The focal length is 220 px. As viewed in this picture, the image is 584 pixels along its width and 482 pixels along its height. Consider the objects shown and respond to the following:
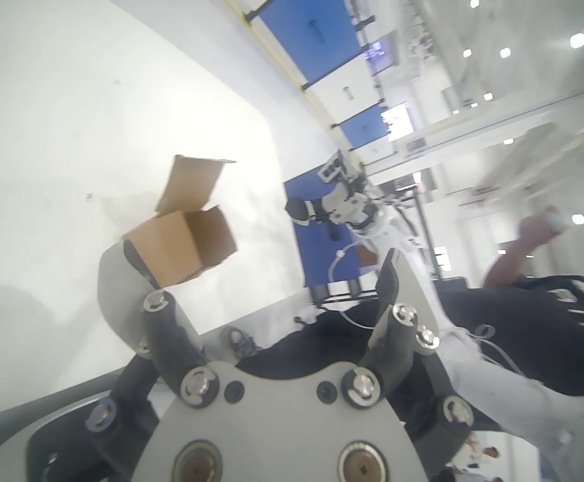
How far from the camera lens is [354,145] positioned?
5.186 m

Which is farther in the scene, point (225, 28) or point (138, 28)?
point (225, 28)

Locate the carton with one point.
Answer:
(183, 241)

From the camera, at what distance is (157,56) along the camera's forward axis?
1.336 feet

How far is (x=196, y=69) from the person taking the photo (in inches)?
19.58

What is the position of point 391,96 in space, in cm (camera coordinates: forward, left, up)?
(573.2, -292.9, 390.1)

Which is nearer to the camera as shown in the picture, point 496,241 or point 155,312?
point 155,312

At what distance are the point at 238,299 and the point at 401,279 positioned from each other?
37.2 cm

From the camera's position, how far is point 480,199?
586.6 centimetres

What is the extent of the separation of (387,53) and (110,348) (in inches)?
272.87

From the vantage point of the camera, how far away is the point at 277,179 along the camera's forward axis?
699 mm

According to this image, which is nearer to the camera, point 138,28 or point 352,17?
point 138,28

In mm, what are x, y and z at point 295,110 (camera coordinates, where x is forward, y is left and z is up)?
(3118, -170, 1889)

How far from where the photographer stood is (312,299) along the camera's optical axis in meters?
2.170

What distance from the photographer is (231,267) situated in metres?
0.439

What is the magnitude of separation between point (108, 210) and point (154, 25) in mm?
1854

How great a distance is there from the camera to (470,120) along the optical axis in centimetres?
454.9

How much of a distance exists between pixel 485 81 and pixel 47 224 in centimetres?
721.1
